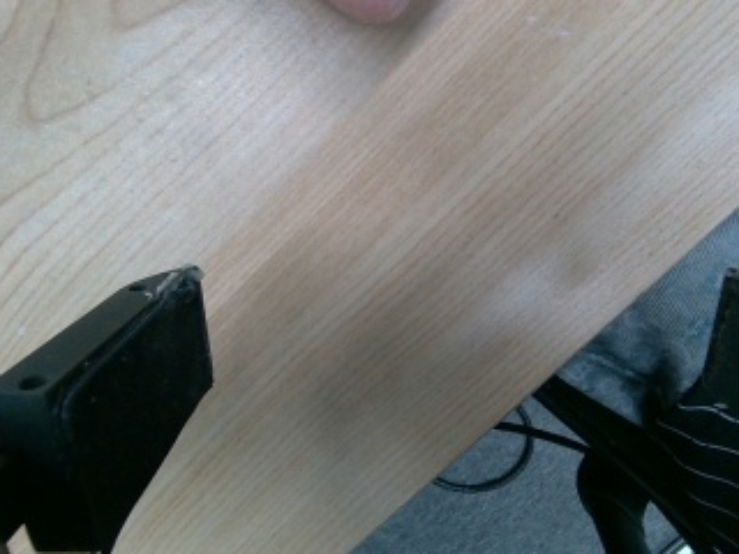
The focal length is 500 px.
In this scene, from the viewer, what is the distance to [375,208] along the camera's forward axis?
0.12 meters

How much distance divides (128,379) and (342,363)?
0.06 m

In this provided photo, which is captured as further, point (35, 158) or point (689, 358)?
point (689, 358)

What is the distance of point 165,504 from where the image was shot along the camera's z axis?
14.0 centimetres

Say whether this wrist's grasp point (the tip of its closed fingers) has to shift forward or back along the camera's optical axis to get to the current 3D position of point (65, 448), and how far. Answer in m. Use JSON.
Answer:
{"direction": "back", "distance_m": 0.052}

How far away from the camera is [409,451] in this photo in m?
0.13

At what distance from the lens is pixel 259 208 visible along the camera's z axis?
0.12 m

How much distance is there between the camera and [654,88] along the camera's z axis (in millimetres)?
109

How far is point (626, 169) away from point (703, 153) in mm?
19

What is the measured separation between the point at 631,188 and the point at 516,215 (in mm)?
28

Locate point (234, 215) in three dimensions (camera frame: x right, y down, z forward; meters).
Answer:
(-0.031, -0.014, 0.118)

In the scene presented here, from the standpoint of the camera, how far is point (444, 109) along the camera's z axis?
0.365 ft

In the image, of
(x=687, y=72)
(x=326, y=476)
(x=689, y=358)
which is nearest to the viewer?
(x=687, y=72)

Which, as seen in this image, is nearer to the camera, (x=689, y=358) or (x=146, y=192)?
(x=146, y=192)

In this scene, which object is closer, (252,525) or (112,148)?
(112,148)

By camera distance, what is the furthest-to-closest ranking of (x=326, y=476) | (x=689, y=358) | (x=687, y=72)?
(x=689, y=358), (x=326, y=476), (x=687, y=72)

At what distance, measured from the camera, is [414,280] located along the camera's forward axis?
0.396ft

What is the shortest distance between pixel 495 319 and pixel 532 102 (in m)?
0.05

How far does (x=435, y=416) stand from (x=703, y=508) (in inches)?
7.32

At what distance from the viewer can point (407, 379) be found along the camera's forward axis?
0.418ft

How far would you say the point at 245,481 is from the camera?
137 millimetres

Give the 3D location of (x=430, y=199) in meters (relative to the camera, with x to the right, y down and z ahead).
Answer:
(0.014, -0.018, 0.116)

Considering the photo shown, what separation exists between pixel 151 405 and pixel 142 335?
0.01m

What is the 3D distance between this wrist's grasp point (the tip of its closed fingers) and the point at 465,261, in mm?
14

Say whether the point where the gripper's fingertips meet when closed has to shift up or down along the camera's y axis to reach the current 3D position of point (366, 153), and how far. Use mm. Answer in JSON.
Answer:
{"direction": "up", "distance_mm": 34}

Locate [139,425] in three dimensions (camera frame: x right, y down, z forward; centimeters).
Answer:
(-3.2, 2.1, 7.3)

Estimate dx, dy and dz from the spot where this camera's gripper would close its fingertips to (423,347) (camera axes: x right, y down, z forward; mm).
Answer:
(-4, 11, 13)
